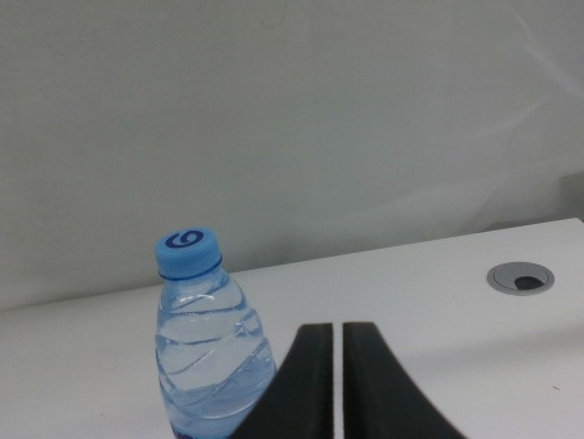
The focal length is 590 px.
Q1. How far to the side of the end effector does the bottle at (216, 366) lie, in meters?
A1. left: 0.056 m

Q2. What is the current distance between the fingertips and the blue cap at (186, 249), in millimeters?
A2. 170 mm

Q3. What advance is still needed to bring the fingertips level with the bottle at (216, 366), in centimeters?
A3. 14.4 cm

